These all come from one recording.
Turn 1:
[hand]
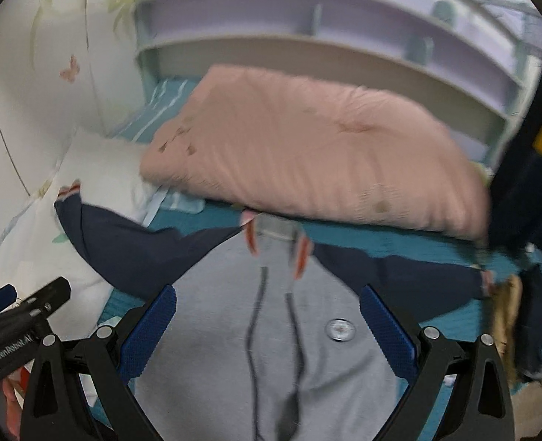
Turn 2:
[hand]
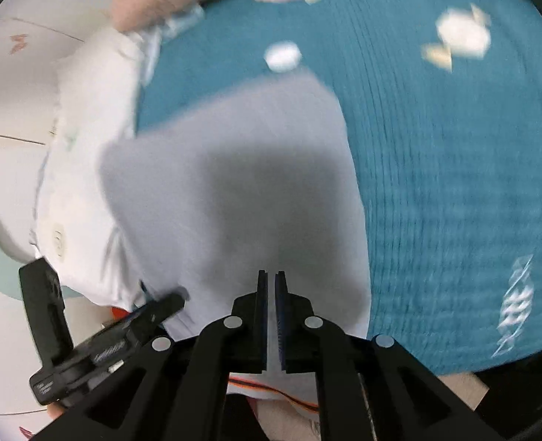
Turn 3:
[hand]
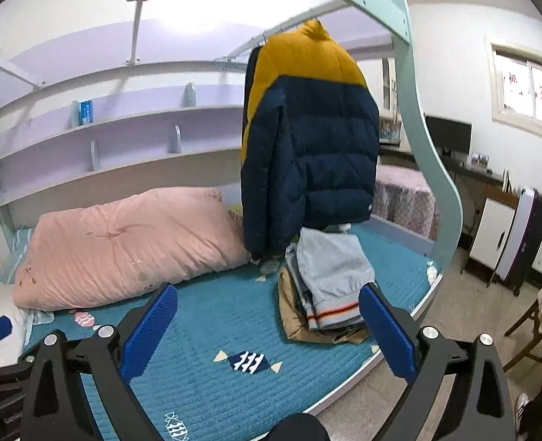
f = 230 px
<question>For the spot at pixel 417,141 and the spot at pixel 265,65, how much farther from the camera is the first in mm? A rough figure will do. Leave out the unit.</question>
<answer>179</answer>
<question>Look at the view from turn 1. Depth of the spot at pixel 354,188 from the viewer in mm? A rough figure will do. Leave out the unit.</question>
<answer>436</answer>
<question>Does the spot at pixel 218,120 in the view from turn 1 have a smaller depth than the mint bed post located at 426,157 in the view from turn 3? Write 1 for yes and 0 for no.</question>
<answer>1</answer>
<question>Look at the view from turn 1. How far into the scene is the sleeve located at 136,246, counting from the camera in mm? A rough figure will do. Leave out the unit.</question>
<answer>405</answer>
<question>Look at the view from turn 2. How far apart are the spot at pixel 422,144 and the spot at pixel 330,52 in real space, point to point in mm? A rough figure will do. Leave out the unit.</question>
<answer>141</answer>
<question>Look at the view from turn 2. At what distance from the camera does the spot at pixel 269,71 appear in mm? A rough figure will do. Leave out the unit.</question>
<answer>234</answer>
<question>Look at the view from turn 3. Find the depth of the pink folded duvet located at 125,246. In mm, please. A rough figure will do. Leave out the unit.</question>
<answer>557</answer>
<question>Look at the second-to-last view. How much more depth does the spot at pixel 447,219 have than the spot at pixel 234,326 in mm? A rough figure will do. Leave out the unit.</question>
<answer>83</answer>
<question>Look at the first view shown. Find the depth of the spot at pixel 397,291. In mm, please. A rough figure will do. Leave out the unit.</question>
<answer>424</answer>
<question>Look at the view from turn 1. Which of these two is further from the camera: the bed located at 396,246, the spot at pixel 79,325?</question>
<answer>bed located at 396,246</answer>
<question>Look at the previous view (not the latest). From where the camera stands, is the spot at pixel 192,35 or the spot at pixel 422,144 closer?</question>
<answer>spot at pixel 422,144</answer>
